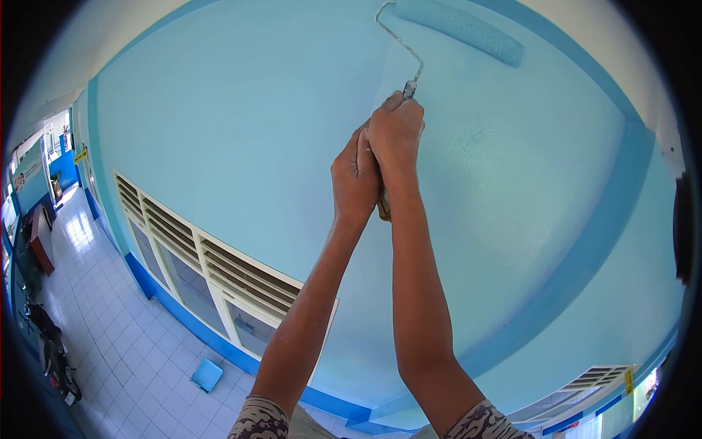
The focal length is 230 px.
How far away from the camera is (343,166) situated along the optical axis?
0.27 m

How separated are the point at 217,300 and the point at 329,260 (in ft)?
3.92

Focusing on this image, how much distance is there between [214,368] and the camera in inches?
70.70

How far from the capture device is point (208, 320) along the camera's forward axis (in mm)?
1576

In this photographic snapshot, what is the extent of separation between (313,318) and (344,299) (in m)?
0.46

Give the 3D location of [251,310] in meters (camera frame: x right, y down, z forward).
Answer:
(-0.467, 0.398, 0.967)

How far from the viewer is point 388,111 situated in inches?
9.46

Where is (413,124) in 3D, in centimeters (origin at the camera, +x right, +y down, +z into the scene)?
(7.9, -12.5, 24.2)

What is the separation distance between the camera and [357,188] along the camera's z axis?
0.882 ft

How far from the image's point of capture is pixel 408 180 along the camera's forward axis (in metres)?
0.23

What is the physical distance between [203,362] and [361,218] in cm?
276.2

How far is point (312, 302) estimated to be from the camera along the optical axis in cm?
26.5

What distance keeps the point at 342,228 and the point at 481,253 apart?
34.8 centimetres

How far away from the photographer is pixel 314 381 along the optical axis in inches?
50.59

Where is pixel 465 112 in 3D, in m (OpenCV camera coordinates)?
(0.217, -0.215, 0.335)

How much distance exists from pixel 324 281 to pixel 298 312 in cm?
5.5

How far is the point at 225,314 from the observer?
46.55 inches
